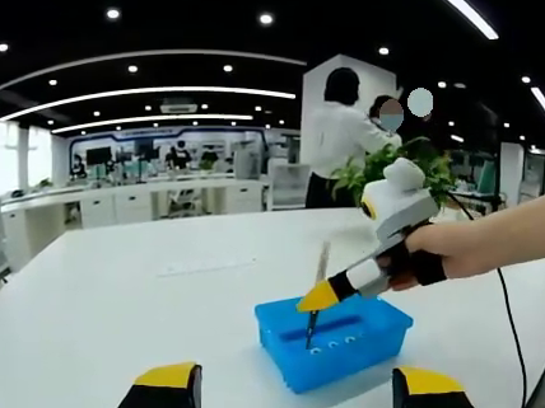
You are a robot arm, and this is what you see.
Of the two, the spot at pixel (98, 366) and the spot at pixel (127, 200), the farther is the spot at pixel (127, 200).
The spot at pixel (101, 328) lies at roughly 0.3 m from the camera.
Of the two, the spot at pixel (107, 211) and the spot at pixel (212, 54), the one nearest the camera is the spot at pixel (107, 211).
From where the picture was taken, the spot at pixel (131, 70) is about 3.4 m away.
